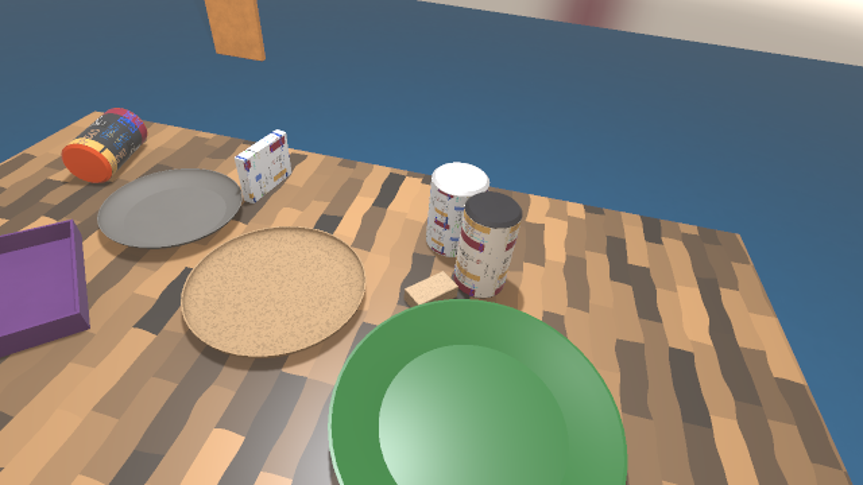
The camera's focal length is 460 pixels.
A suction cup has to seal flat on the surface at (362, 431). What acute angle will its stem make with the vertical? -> 31°
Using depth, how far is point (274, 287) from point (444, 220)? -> 22.5cm
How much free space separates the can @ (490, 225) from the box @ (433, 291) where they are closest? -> 0.8cm
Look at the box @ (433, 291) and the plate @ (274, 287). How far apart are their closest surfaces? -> 4.7cm
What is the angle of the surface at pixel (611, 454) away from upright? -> 58°
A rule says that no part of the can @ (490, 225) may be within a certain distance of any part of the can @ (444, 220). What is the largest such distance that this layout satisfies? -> 1.2cm
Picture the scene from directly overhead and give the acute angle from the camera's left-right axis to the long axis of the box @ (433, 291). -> 36°
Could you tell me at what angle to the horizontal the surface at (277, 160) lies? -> 90°
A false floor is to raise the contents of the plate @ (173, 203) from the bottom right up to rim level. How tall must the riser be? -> 1.7cm
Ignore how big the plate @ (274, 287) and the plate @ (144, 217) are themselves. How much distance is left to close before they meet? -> 2.4cm
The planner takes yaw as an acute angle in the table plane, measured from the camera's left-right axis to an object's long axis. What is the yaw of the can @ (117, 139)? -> 90°
